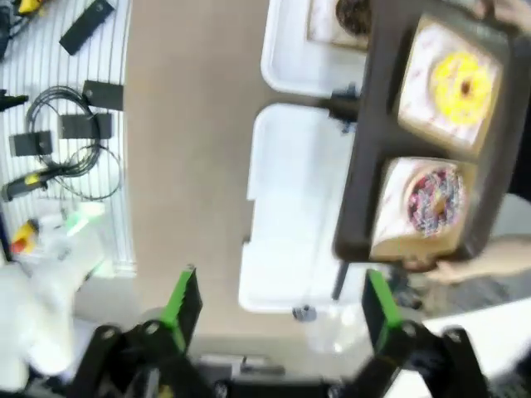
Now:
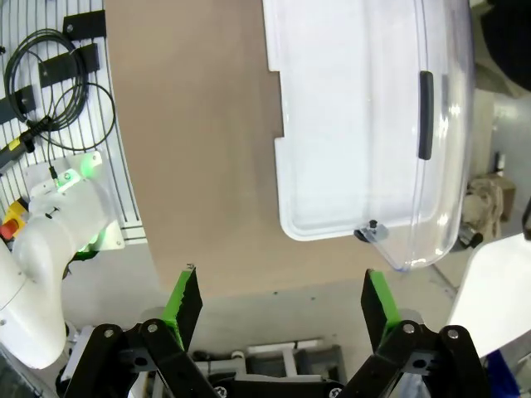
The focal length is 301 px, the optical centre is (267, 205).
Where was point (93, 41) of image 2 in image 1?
[108, 111]
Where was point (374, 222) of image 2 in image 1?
[307, 307]
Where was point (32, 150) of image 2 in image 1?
[46, 188]
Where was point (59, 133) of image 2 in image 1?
[71, 180]
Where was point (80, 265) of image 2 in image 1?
hidden
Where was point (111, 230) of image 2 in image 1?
[106, 264]
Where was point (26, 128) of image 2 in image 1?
[41, 167]
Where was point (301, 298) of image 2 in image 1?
hidden
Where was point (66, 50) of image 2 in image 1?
[83, 113]
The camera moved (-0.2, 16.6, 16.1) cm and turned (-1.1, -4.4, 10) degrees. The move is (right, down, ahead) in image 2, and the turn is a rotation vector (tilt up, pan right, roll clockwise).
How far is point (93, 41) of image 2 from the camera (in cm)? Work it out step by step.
Match in image 1: (108, 111)
Lens distortion: too large to triangulate
Depth by eye ~ 47.2 cm
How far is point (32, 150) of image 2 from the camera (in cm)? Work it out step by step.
Match in image 1: (46, 188)
Lens distortion: too large to triangulate
Depth by eye ~ 52.0 cm
